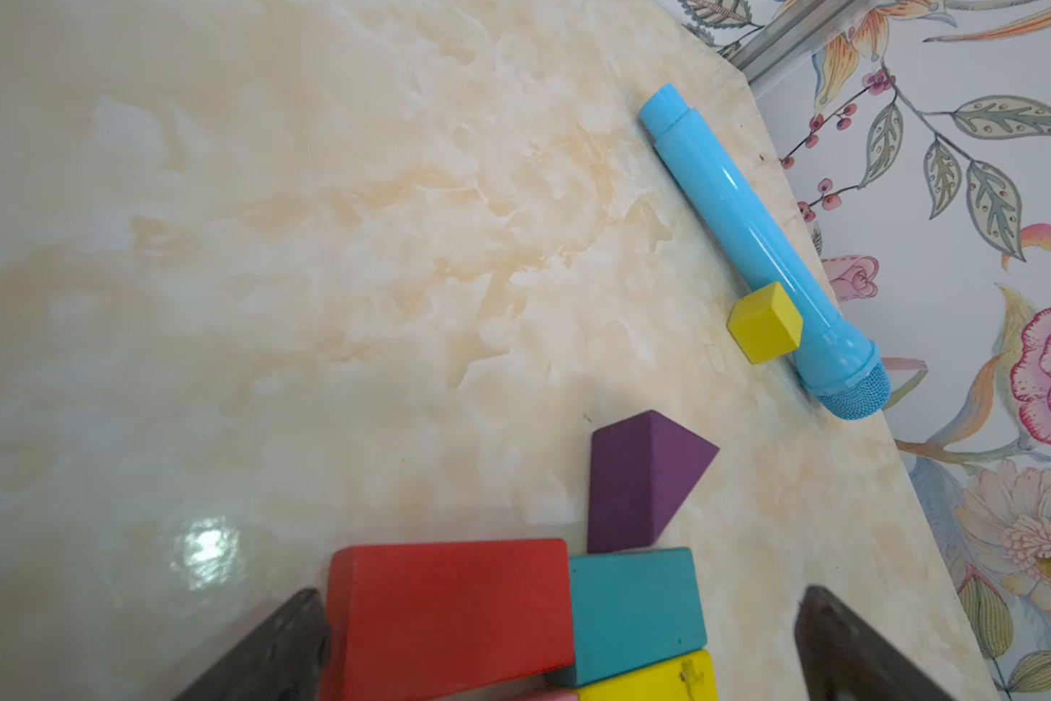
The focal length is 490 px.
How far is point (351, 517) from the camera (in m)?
0.118
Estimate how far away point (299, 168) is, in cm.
14.0
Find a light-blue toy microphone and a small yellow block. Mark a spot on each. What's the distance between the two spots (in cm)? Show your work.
Light-blue toy microphone: at (838, 361), depth ≈ 29.9 cm
Small yellow block: at (766, 322), depth ≈ 27.4 cm
Difference across the image ≈ 5.9 cm
Depth difference = 29.9 − 27.4 = 2.5 cm
Total distance = √(difference across the image² + depth difference²) = √(5.9² + 2.5²) = 6.4 cm
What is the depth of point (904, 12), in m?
0.470
